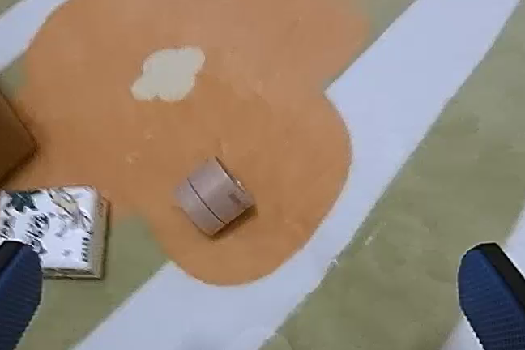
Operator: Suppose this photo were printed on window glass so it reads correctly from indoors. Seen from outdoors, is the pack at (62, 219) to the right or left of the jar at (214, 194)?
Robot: right
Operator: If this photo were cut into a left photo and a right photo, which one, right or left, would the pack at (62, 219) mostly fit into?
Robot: left
